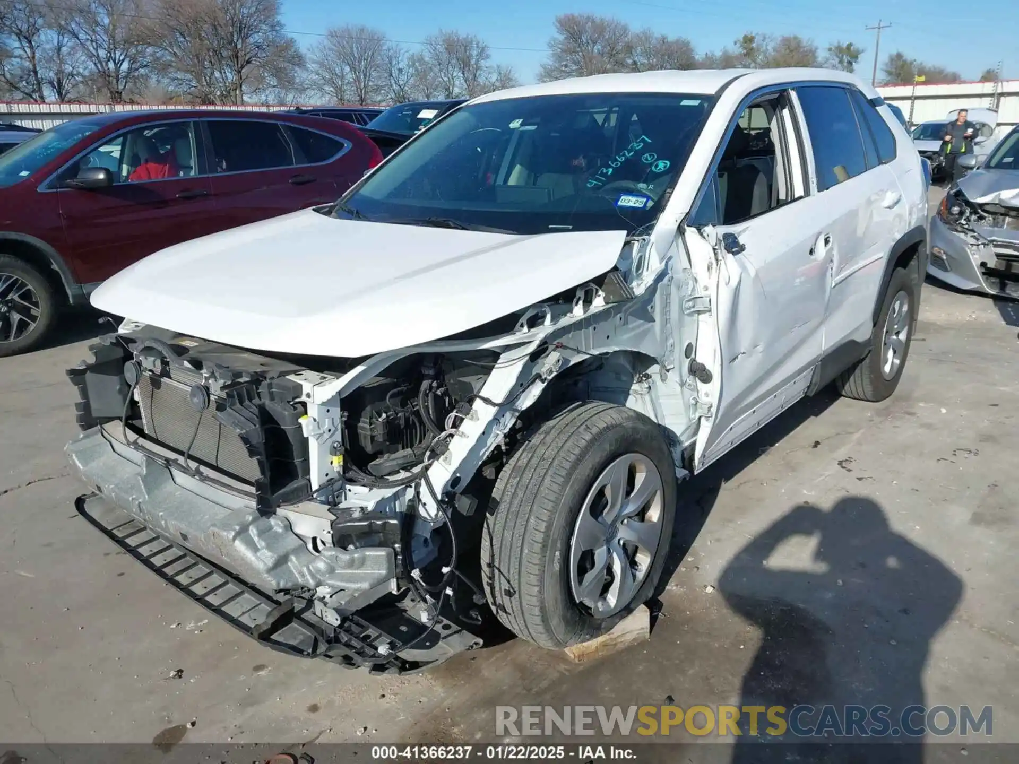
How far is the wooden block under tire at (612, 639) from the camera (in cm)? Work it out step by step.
Opposite edges: (568, 658), (649, 612)
Actual size ≈ 34.1 cm
Apparent size = √((649 − 568)² + (658 − 612)²) = 93 px
Focal length ≈ 790 px
Distance = focal length × actual size / apparent size = 790 × 34.1 / 93 = 289.7 cm
